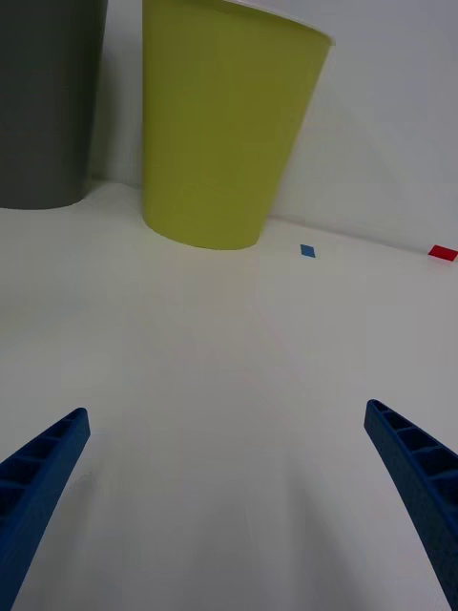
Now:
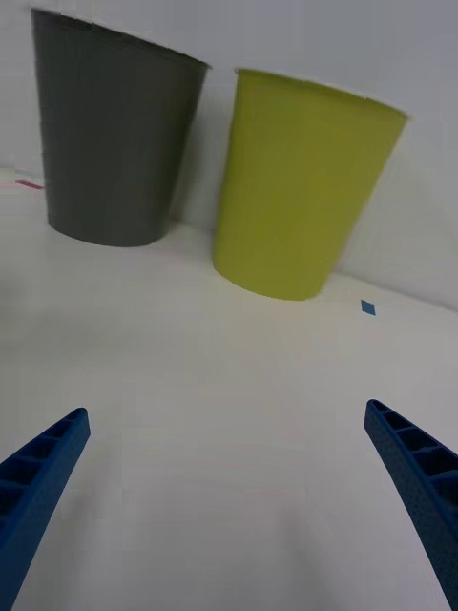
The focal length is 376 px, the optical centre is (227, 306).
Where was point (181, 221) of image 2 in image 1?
[104, 177]
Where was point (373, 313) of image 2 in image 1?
[313, 256]
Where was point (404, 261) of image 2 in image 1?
[338, 201]
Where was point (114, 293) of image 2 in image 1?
[31, 259]
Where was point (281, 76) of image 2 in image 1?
out of view
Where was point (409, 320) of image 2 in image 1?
[348, 259]
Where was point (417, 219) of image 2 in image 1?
[348, 156]
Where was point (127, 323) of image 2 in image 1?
[50, 290]
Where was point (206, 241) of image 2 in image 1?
[134, 196]
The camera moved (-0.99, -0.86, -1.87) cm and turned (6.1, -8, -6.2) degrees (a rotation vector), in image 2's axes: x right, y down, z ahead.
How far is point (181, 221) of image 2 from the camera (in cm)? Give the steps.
In image 1: (104, 177)
Lens distortion: small
With the camera's turn undone = (104, 177) rotated by (-6.1, 8, 6.2) degrees = (174, 215)
Disparity in x = 174 - 181 = -7 px, too small to triangulate
Depth ≈ 63.2 cm
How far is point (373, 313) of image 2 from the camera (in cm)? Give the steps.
In image 1: (313, 256)
Lens distortion: small
With the camera's turn undone = (313, 256) rotated by (-6.1, 8, 6.2) degrees = (373, 308)
Disparity in y = 308 - 313 = -5 px, too small to triangulate
Depth ≈ 50.1 cm
